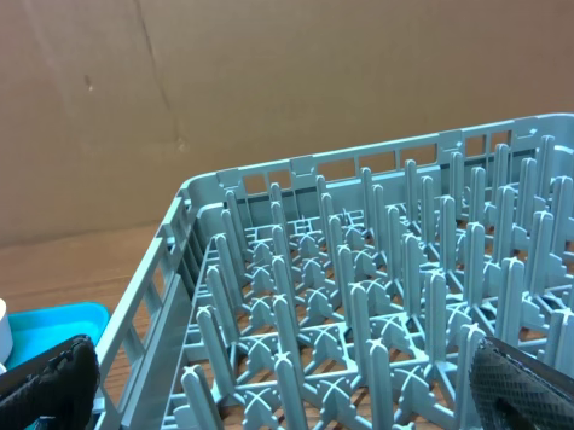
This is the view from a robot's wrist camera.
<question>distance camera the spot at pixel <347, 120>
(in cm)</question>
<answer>57.5</answer>
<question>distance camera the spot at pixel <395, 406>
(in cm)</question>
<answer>27.0</answer>
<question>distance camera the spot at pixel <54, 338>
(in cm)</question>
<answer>40.5</answer>
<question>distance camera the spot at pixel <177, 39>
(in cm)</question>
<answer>52.4</answer>
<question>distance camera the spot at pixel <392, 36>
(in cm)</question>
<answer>52.6</answer>
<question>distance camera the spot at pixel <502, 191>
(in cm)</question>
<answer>36.1</answer>
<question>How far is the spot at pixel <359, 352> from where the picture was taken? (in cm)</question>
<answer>28.2</answer>
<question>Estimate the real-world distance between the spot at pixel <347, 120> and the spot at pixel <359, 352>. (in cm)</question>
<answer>37.9</answer>
